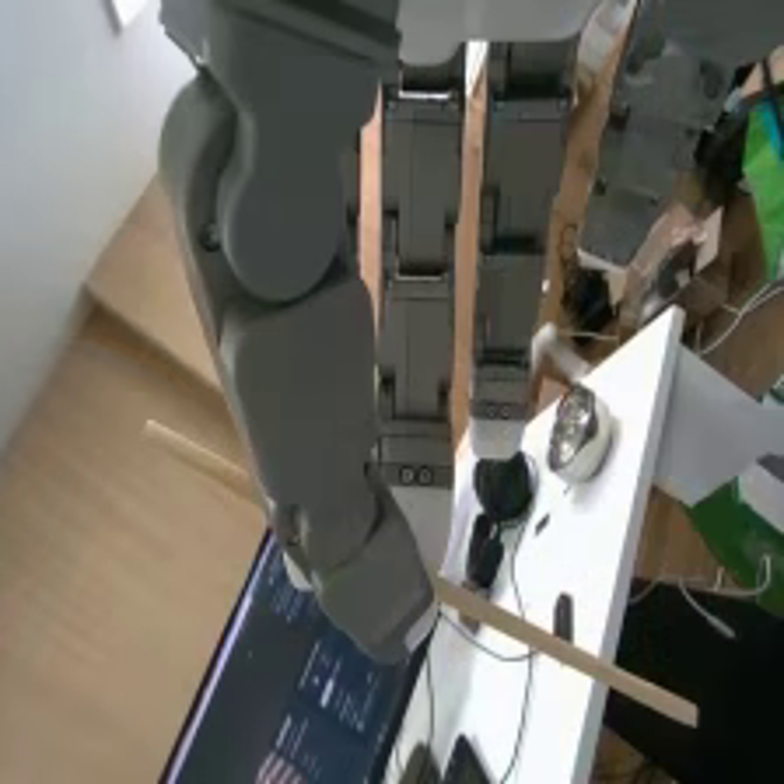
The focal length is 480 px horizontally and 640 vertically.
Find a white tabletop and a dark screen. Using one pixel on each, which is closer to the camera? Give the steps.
White tabletop: at (614, 411), depth ≈ 70.3 cm
Dark screen: at (302, 673), depth ≈ 80.9 cm
Comparison: 70.3 < 80.9
Closer to the camera: white tabletop
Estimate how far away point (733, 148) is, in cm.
199.4
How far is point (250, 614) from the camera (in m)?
0.832
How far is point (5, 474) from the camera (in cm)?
238.2
